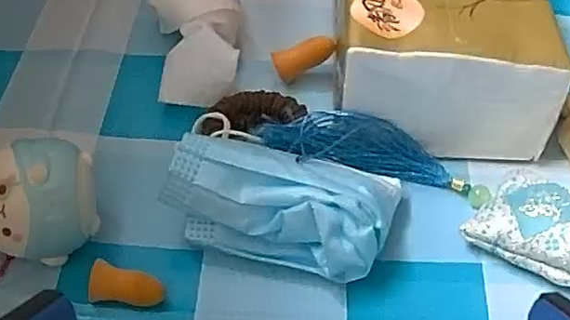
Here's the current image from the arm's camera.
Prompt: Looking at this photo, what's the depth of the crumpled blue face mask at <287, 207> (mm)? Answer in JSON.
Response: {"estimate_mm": 248}

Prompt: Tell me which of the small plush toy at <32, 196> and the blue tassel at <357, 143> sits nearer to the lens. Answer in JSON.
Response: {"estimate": "small plush toy"}

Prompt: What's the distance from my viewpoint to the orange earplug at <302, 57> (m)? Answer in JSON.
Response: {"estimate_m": 0.325}

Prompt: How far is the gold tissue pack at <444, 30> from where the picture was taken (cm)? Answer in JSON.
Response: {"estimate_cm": 27.1}

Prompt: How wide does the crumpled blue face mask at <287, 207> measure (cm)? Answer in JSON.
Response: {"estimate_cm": 4.3}

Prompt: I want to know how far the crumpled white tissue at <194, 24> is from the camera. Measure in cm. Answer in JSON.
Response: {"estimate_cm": 32.4}

